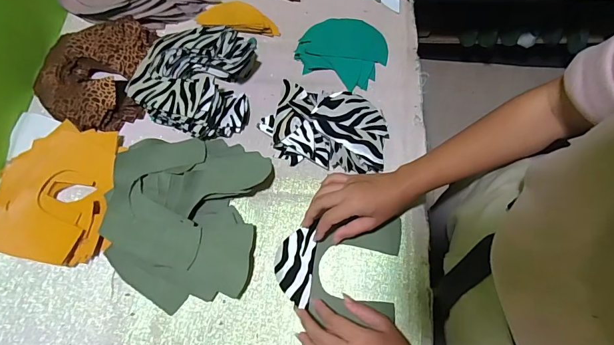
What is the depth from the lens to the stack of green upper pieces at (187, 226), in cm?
50.6
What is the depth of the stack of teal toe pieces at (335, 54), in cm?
62.4
